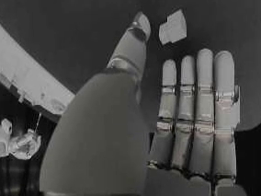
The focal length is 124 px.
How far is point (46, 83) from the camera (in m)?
0.292
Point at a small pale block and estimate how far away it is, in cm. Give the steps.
Location: (172, 27)
Edges: (167, 17), (177, 40)
Span in pixels = √((177 - 167)² + (40 - 17)²) = 25 px
Actual span ≈ 2.4 cm
Distance = focal length × actual span / span in pixels = 124 × 2.4 / 25 = 11.9 cm
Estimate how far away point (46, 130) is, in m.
1.416
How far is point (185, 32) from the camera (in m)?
0.110
